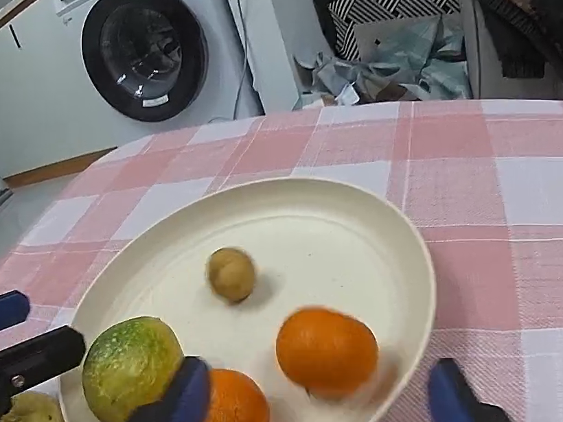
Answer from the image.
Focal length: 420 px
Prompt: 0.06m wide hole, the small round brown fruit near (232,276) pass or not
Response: yep

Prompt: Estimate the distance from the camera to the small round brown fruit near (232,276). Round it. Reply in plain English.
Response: Its depth is about 0.21m.

